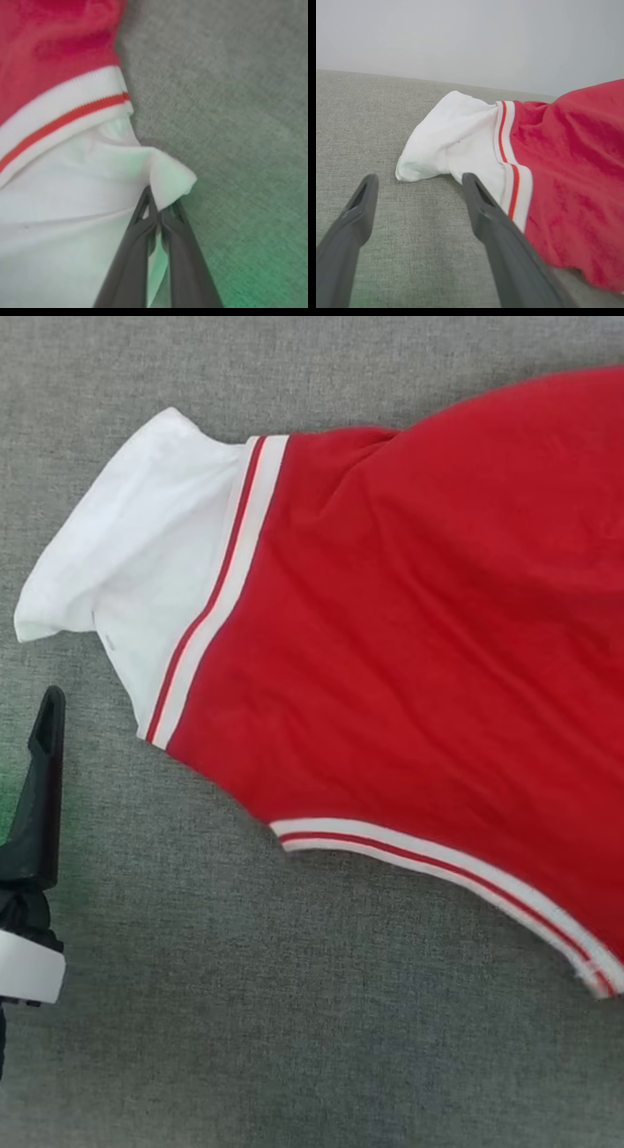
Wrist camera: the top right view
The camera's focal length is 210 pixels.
[INFO] pixel (547, 125) to the pale wall at pixel (405, 34) dist: 34 centimetres
[INFO] d(pixel (384, 183), pixel (427, 138)): 5 centimetres
[INFO] distance camera to pixel (329, 18): 34 centimetres
[INFO] range to the pale wall at pixel (405, 34): 40 centimetres
[INFO] deeper of pixel (547, 125) and pixel (427, 138): Pixel (547, 125)
[INFO] pixel (384, 183) vs pixel (407, 257) depth delta: 3 centimetres
